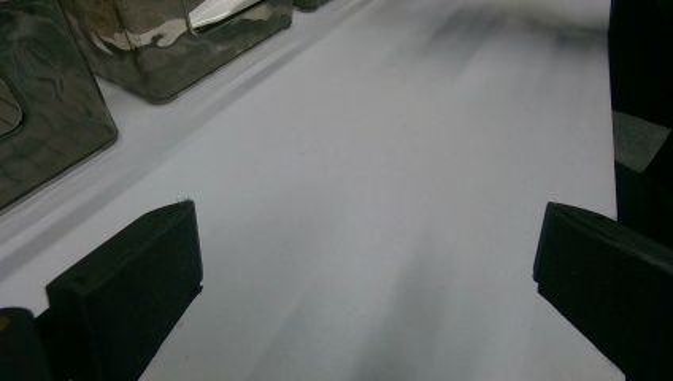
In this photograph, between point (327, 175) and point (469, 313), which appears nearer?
point (469, 313)

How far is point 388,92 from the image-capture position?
0.25m

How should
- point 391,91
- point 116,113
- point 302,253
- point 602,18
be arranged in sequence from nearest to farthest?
point 302,253 → point 116,113 → point 391,91 → point 602,18

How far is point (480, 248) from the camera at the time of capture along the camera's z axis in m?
0.17

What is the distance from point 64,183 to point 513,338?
0.719ft

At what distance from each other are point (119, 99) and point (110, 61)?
23 mm

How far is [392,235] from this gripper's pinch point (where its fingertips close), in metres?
0.06

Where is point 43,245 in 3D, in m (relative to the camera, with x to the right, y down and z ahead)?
(-0.127, 0.023, 0.147)

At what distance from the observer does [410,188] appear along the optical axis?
0.19m

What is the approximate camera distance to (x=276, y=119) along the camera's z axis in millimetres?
215

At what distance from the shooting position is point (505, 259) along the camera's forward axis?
16.6 centimetres

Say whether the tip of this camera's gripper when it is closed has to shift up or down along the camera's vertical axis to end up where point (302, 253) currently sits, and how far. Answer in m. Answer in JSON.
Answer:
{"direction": "down", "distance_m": 0.021}

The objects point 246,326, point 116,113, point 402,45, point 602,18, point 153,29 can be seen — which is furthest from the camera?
point 602,18

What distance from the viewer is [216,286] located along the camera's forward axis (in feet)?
0.47

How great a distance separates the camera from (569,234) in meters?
0.07

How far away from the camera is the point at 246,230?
0.531 feet

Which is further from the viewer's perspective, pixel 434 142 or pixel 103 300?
pixel 434 142

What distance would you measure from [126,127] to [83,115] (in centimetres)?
3.2

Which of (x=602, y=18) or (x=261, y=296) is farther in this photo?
(x=602, y=18)

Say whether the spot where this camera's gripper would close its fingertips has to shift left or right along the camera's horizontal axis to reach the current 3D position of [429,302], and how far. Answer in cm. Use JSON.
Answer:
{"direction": "right", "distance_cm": 3.0}

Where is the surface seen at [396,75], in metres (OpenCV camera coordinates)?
(0.045, -0.088, 0.262)

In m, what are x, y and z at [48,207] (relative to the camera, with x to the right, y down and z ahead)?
(-0.135, 0.008, 0.159)

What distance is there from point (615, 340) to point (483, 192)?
13.4 cm

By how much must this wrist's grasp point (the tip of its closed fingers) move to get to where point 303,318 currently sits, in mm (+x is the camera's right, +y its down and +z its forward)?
(-23, 44, 25)

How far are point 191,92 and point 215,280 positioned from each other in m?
0.14

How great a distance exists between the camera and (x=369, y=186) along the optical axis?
0.19m

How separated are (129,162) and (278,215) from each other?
86 millimetres
